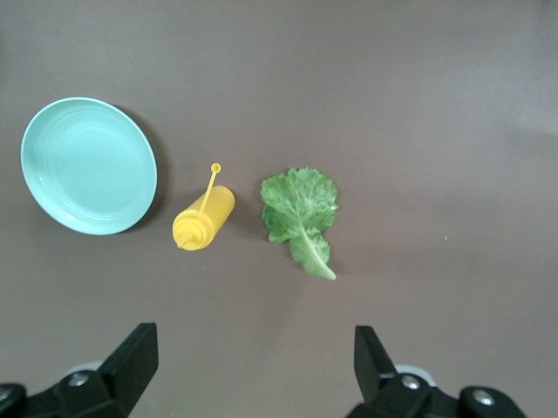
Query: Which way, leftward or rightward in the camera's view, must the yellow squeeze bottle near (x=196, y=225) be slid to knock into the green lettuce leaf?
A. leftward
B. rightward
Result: B
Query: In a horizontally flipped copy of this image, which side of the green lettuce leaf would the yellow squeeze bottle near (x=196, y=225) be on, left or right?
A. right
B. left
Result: A
